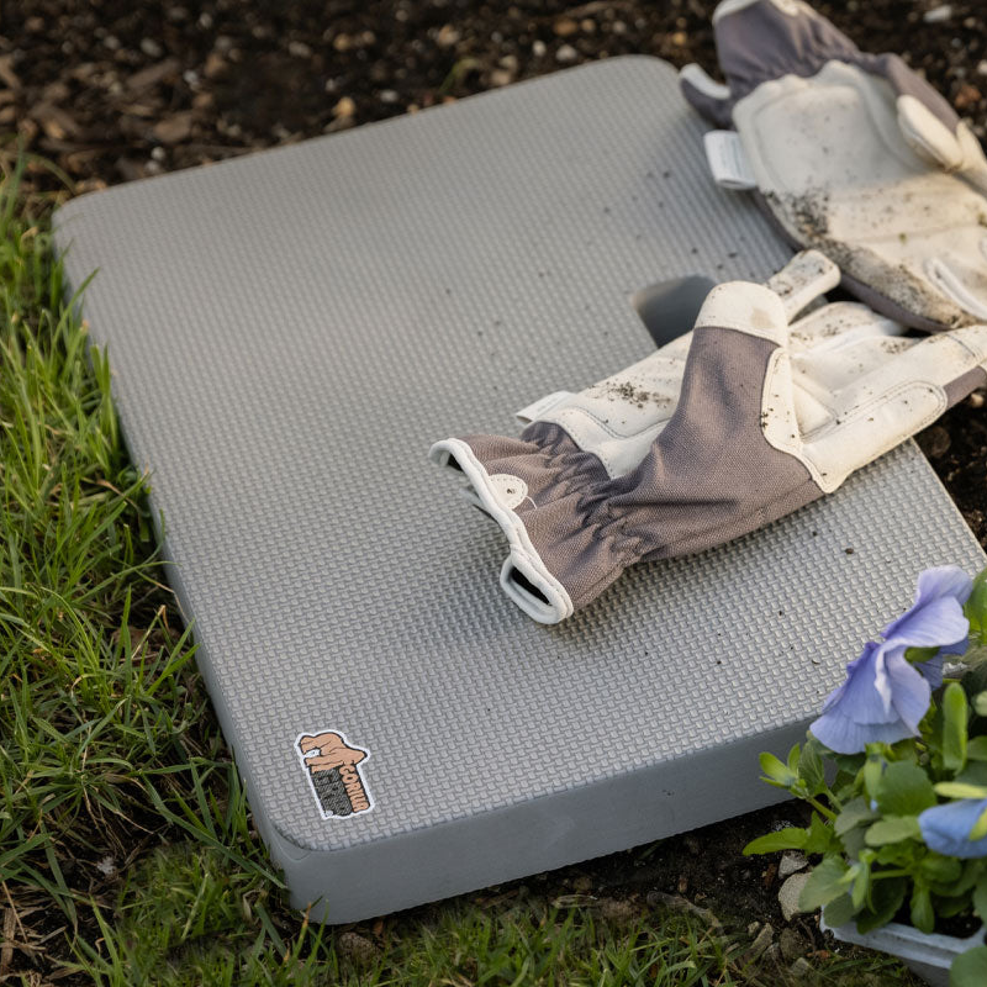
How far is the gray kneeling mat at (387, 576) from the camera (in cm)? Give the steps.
Endpoints: (421, 110), (678, 834)
Real size ≈ 26.6 cm
Apparent size = sqrt((678 - 421)^2 + (834 - 110)^2) = 768 px
Focal length ≈ 3140 px
Distance from the camera = focal length * real size / apparent size = 3140 * 26.6 / 768 = 108.8 cm
